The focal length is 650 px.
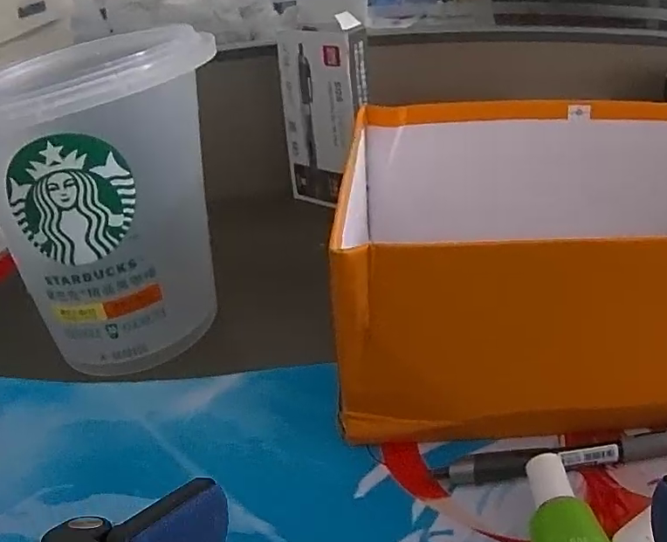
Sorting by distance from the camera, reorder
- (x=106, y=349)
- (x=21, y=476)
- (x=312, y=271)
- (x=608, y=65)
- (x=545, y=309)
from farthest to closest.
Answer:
1. (x=608, y=65)
2. (x=312, y=271)
3. (x=106, y=349)
4. (x=21, y=476)
5. (x=545, y=309)

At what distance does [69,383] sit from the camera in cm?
35.6

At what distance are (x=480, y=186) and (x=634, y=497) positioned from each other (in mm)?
238

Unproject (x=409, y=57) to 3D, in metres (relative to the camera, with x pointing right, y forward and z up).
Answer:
(0.058, 0.511, 0.175)

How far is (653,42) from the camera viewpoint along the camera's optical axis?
0.480 meters

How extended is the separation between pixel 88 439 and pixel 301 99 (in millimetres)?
299

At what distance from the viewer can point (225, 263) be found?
0.475m

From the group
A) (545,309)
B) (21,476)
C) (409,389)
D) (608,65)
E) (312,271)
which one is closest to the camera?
(545,309)

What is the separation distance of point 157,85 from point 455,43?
11.27 inches

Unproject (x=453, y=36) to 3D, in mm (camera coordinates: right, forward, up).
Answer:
(92, 499, 192)

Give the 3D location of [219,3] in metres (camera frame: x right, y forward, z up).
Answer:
(-0.100, 0.506, 0.222)

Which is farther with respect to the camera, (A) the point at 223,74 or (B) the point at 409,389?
(A) the point at 223,74

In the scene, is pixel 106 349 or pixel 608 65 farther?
pixel 608 65

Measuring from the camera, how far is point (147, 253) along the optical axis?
340mm

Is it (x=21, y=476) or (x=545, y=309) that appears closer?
(x=545, y=309)

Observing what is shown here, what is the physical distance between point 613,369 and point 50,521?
26.7cm

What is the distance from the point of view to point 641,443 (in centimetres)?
25.9

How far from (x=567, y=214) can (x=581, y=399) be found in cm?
19.9

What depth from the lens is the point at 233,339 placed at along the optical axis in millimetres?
389

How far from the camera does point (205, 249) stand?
393 millimetres

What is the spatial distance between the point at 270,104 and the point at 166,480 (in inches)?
13.42

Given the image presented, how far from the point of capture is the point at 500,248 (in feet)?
0.768

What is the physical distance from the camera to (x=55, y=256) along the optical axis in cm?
32.3
